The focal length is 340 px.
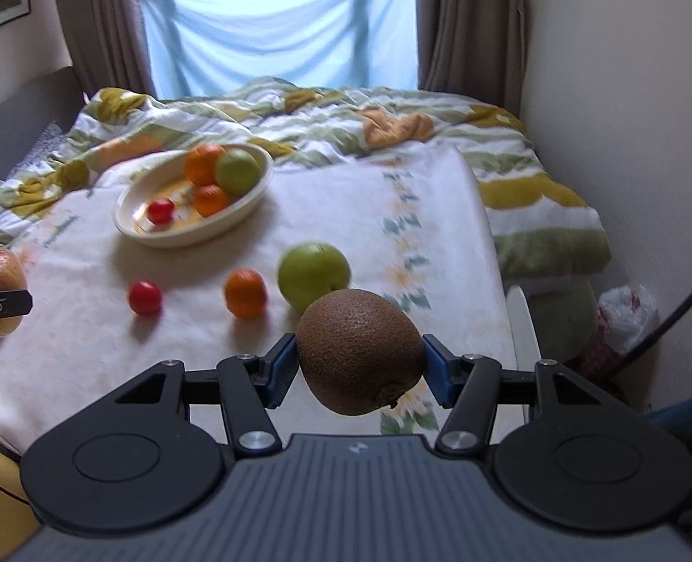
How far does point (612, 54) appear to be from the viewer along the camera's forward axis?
0.486 metres

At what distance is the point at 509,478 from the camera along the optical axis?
0.149ft

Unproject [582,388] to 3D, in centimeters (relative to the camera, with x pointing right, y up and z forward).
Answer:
(6.0, -2.9, 6.9)

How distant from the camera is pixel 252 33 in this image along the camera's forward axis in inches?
47.61

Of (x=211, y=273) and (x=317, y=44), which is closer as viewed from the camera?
(x=211, y=273)

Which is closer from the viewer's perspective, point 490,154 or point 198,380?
point 198,380

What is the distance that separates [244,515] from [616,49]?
3.117 ft

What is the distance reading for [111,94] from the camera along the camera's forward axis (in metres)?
0.923

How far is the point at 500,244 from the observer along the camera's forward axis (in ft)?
1.567

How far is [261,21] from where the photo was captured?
116.7 centimetres

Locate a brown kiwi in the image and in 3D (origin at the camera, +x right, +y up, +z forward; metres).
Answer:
(359,352), at (0.004, -0.023, 0.111)

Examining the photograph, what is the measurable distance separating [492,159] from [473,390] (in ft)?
2.615

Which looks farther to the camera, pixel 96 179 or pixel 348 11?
pixel 348 11

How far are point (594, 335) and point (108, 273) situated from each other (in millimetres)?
790

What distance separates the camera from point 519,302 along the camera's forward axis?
0.689ft

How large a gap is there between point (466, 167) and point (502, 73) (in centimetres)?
112.3

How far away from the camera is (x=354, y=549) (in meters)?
0.036

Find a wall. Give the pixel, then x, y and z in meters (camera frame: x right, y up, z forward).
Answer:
(629, 114), at (0.628, 0.358, 0.498)

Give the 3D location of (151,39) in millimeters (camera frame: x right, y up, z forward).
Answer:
(-951, 1131, 1148)
